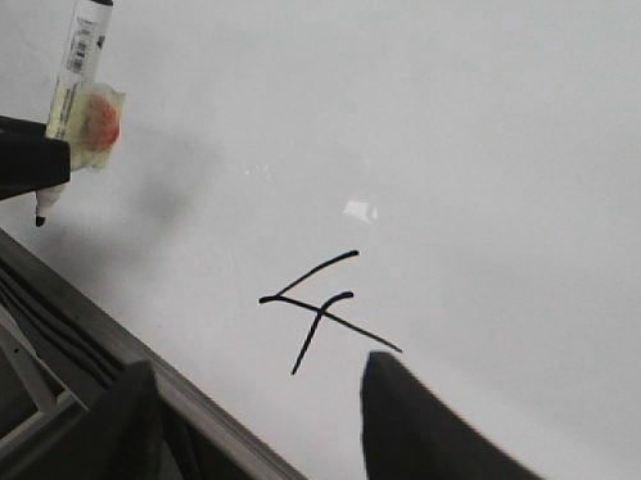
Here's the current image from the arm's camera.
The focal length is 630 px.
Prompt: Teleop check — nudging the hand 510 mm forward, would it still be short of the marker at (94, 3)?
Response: No.

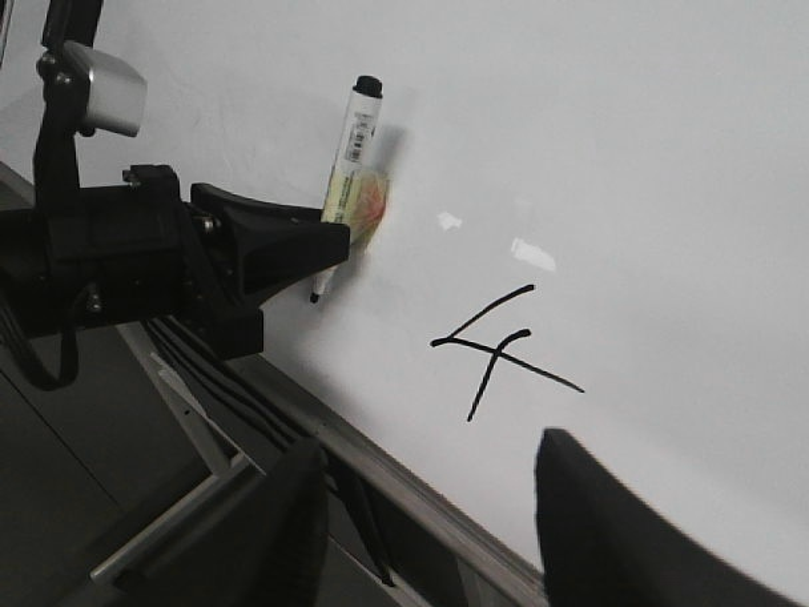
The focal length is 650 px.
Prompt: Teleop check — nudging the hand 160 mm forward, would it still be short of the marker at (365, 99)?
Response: Yes.

